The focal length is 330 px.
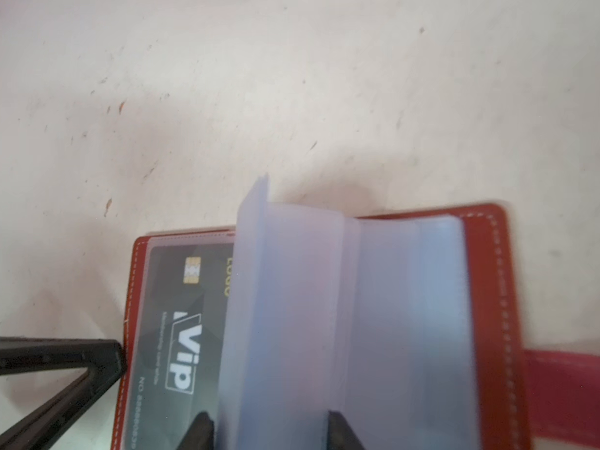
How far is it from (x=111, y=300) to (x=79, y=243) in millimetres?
48

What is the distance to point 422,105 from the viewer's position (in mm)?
132

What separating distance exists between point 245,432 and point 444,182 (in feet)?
0.326

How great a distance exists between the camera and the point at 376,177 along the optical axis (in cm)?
13.0

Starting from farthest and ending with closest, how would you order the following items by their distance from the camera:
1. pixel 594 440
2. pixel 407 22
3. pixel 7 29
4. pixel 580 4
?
pixel 7 29
pixel 407 22
pixel 580 4
pixel 594 440

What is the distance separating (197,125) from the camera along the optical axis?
6.86 inches

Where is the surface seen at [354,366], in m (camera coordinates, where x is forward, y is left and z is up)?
(0.109, -0.017, -0.044)

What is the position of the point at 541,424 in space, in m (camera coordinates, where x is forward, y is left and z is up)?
(0.093, -0.065, -0.050)

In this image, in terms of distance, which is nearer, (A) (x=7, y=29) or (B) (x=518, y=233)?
(B) (x=518, y=233)

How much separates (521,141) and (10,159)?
1.094ft

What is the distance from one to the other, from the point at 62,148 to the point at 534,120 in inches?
10.47

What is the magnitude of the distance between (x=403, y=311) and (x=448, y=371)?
20 mm

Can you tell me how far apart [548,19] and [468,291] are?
92mm

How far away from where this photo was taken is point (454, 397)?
0.323 feet

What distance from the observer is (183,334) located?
0.443 ft

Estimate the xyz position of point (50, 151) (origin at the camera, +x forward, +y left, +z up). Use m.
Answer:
(0.224, 0.183, 0.050)

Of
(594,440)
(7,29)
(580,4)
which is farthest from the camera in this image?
(7,29)

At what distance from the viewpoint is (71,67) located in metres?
0.243

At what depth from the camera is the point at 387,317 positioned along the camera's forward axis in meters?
0.110

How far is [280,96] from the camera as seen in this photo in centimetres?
15.8

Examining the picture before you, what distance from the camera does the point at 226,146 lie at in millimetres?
163

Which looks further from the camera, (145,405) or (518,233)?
(145,405)

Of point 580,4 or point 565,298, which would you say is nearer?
point 565,298
